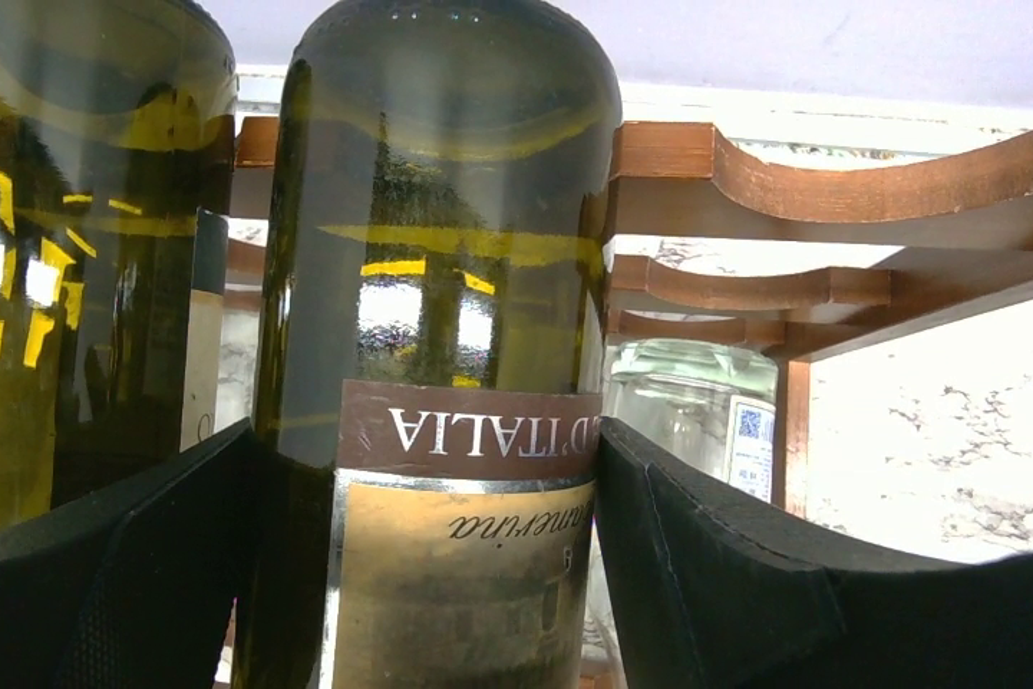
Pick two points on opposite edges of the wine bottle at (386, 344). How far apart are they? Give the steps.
True size ~ 6.6 cm
Endpoints: (261, 334), (601, 361)
Apparent size = sqrt((601 - 261)**2 + (361 - 334)**2) = 341 px
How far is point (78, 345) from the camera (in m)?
0.129
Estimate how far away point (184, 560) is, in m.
0.097
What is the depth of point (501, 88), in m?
0.106
